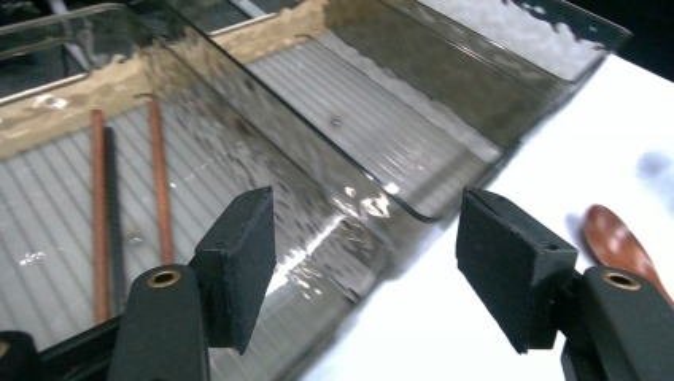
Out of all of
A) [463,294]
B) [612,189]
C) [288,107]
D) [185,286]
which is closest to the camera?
[185,286]

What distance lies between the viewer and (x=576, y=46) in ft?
1.165

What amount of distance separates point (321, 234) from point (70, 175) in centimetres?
18.4

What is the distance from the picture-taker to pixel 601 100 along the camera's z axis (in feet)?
1.236

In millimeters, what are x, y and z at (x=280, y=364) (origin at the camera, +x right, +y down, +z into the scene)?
(-30, 94, 185)

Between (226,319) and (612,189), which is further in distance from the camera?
(612,189)

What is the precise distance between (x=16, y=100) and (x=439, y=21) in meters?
0.317

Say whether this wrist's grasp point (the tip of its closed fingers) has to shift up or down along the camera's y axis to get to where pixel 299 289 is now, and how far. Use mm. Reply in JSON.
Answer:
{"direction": "down", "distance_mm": 53}

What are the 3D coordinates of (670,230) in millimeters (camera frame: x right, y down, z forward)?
(273, 33, 281)

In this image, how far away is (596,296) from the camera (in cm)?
6.0

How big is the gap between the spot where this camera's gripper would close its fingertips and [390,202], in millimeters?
57

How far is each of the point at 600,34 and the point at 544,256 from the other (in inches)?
15.32

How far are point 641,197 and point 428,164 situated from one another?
19.4 centimetres

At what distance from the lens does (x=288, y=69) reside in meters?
0.340

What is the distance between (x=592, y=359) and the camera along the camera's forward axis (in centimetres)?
6.0

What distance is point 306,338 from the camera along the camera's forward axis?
0.194 meters

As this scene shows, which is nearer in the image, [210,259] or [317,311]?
[210,259]

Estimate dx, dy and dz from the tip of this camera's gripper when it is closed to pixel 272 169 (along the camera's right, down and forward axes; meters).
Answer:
(-0.046, -0.019, 0.081)

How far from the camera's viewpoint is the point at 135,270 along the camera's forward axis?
204mm

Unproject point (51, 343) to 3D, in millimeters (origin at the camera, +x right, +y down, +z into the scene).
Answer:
(-148, 79, 177)

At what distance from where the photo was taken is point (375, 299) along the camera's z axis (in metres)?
0.215

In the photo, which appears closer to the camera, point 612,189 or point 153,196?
point 153,196

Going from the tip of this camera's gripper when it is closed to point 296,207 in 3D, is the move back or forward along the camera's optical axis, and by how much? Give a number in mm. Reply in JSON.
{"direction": "forward", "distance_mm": 83}

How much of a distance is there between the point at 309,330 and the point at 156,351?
0.521ft

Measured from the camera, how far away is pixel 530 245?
0.070m

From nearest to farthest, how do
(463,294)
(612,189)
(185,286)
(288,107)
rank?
(185,286), (288,107), (463,294), (612,189)
